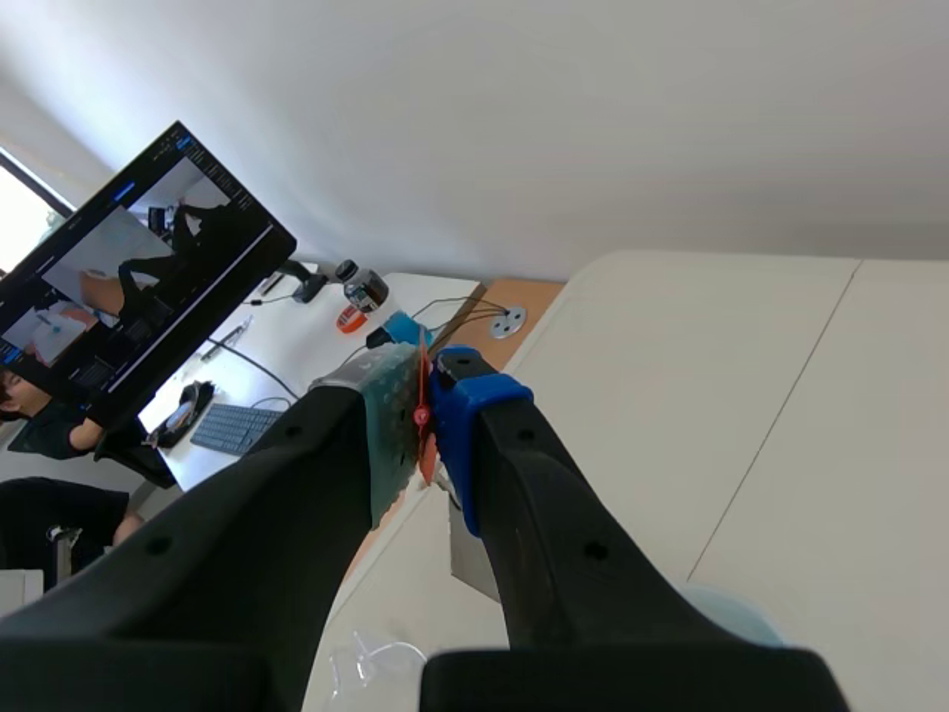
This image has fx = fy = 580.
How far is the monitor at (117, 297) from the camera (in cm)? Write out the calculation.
Physical span ≈ 60.0 cm
Edge pixels: (32, 382), (236, 181)
Span in pixels = √((236 − 32)² + (382 − 181)²) = 286 px
Depth = focal length × physical span ÷ span in pixels = 580 × 60.0 ÷ 286 = 121.7 cm
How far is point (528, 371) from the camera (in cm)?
57.3
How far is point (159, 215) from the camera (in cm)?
125.0
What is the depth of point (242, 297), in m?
1.381
